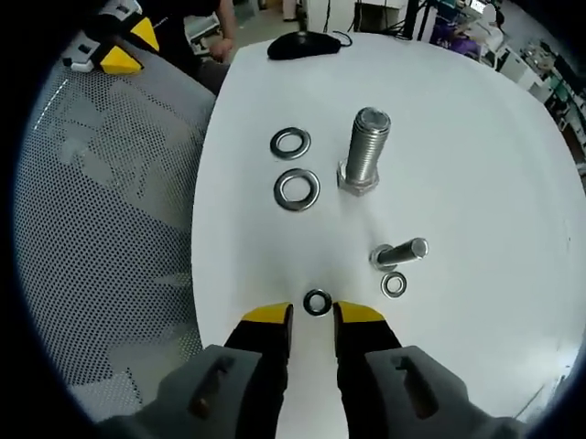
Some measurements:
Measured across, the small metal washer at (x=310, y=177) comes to 35 millimetres.
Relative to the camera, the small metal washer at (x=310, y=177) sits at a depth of 149 millimetres.
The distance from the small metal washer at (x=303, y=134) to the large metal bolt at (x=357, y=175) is 70 millimetres.
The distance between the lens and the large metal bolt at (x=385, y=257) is 106 millimetres.
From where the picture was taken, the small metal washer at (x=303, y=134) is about 162 millimetres away.
